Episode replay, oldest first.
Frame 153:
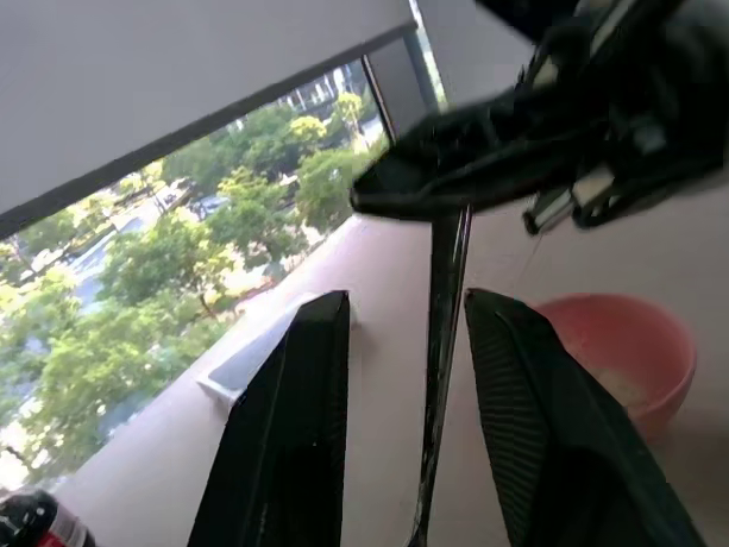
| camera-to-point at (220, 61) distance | 658 mm |
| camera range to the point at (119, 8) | 545 mm |
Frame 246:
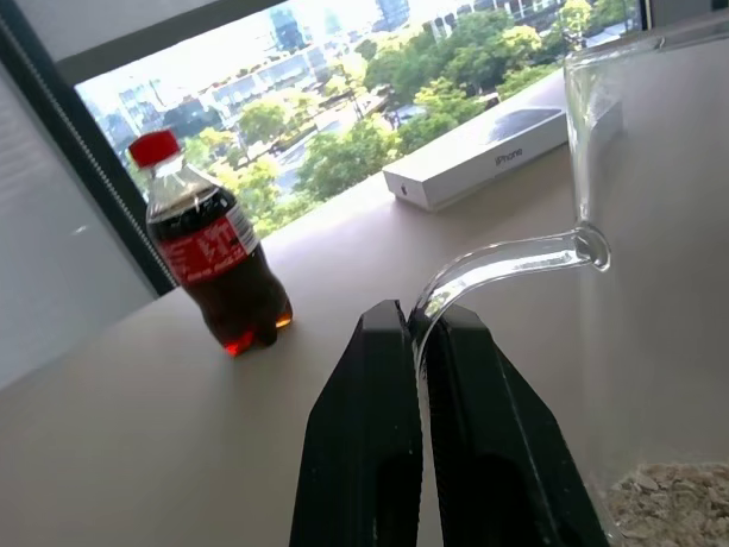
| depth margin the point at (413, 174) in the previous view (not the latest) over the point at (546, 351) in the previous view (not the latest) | 44 mm |
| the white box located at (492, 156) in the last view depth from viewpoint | 411 mm |
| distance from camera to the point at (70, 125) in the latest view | 606 mm |
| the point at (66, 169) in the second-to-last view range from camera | 519 mm |
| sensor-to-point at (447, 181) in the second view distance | 409 mm |
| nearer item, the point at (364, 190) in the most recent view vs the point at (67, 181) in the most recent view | the point at (364, 190) in the most recent view |
